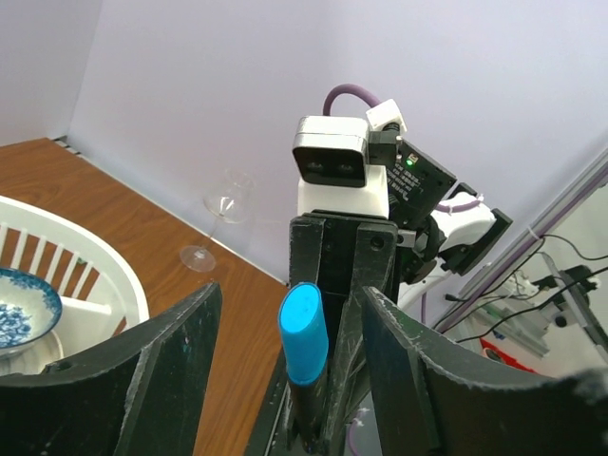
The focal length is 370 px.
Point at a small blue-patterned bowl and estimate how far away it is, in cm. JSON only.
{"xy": [30, 304], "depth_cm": 44.3}
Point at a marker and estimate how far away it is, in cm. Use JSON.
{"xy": [302, 328], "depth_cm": 13.5}
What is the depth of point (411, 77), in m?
0.722
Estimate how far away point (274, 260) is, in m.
0.955
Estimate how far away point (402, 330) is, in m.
0.095
